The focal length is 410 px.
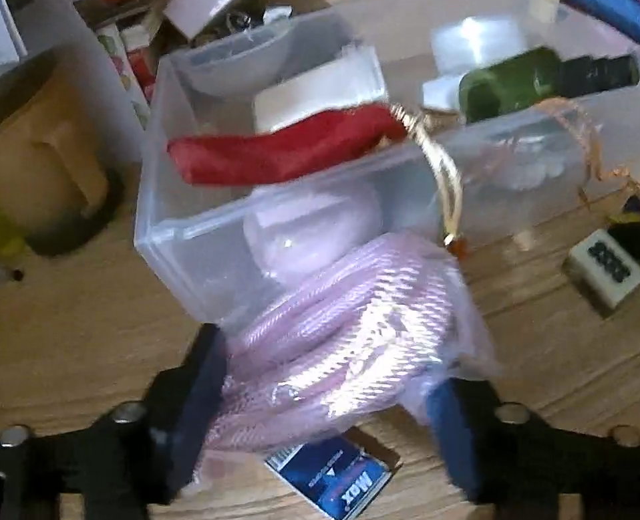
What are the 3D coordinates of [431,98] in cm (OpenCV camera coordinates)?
(6.2, -8.8, 20.8)

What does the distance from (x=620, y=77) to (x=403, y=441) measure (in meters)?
0.170

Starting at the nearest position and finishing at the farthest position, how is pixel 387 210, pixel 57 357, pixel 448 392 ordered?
1. pixel 448 392
2. pixel 387 210
3. pixel 57 357

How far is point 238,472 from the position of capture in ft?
0.473

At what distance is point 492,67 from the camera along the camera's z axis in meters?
0.173

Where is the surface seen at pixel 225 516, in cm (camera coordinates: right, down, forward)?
(-3.6, 10.0, 13.3)

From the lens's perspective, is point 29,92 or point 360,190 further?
point 29,92

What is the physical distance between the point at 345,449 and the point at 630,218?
0.173m

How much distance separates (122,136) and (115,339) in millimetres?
161

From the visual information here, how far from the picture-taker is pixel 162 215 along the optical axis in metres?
0.132

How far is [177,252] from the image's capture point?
12.6cm

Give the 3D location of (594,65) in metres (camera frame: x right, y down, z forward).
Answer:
(0.117, -0.080, 0.131)

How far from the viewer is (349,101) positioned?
6.94 inches

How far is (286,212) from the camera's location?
128mm

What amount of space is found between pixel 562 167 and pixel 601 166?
3.3cm

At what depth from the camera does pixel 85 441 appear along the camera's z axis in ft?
0.216

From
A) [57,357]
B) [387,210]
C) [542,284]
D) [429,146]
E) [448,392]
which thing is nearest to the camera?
[448,392]

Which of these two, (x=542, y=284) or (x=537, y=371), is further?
(x=542, y=284)

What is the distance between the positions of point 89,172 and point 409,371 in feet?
0.604

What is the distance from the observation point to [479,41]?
20.4 cm

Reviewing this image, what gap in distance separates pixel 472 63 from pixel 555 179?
0.312 ft

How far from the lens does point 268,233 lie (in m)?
0.134

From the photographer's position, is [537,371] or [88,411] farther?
[88,411]
